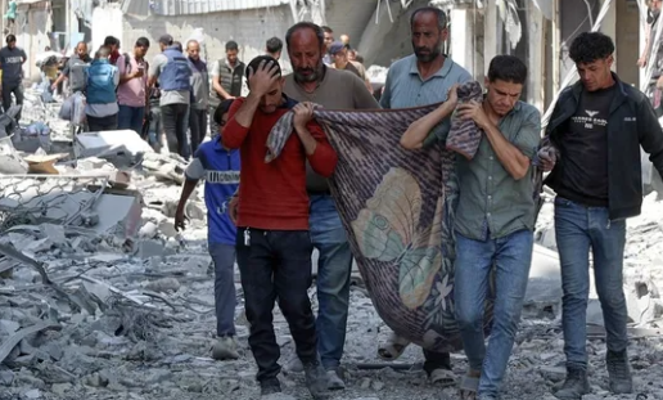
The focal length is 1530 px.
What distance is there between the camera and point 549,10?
25.3 metres

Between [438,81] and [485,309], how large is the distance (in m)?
1.12

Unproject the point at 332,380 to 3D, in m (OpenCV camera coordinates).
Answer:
(0.00, 0.86, 7.35)

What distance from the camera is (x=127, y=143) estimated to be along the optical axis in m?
18.1

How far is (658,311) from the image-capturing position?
9421 mm

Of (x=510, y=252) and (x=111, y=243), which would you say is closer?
(x=510, y=252)

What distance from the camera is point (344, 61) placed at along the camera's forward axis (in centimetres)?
1668

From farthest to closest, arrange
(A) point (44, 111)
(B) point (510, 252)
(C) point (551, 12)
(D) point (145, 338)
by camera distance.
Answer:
1. (A) point (44, 111)
2. (C) point (551, 12)
3. (D) point (145, 338)
4. (B) point (510, 252)

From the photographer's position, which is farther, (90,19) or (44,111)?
(90,19)

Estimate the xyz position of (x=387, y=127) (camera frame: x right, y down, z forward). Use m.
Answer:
(0.27, -0.35, 7.34)

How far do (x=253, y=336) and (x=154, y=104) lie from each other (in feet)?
44.0

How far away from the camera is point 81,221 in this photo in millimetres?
13889

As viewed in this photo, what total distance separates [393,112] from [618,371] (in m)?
1.65

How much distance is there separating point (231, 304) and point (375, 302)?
4.76 ft

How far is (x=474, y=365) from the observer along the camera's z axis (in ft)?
23.6

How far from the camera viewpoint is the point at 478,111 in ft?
22.1

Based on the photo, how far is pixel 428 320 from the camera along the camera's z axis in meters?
7.29

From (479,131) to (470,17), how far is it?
2411 cm

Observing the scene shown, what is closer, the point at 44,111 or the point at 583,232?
the point at 583,232

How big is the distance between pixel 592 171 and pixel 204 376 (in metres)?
2.33

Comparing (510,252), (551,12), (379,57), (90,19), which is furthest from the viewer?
(90,19)

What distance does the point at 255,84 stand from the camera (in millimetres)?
7010

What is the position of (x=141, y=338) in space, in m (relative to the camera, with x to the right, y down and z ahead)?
(-1.13, 0.82, 9.09)
